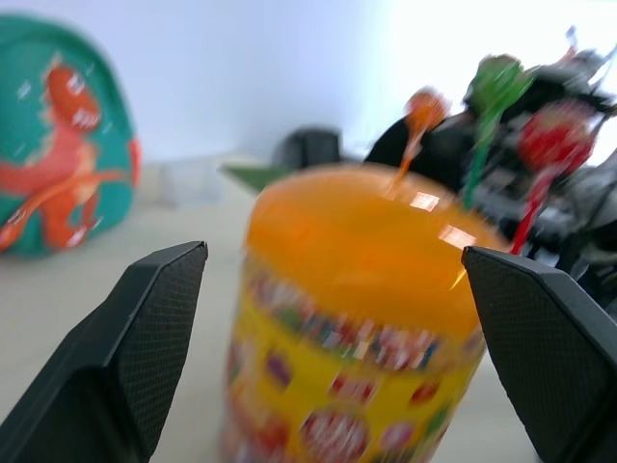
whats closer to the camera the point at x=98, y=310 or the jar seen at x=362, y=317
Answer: the point at x=98, y=310
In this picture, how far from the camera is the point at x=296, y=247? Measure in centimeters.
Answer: 14.1 cm
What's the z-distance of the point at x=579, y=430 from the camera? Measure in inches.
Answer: 2.4 in
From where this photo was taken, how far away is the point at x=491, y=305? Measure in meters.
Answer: 0.088 m
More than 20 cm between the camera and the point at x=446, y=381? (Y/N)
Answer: N
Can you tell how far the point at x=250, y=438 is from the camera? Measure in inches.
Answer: 6.9 in
